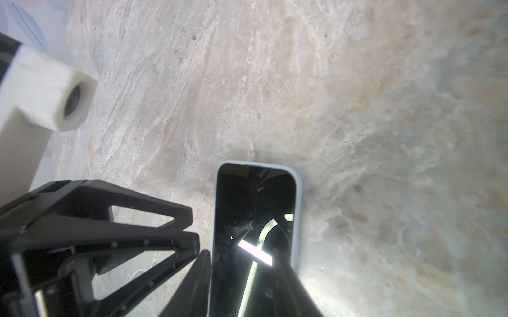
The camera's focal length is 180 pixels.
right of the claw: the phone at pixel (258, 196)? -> yes
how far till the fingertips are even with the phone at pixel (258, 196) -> Roughly 2.0 inches.
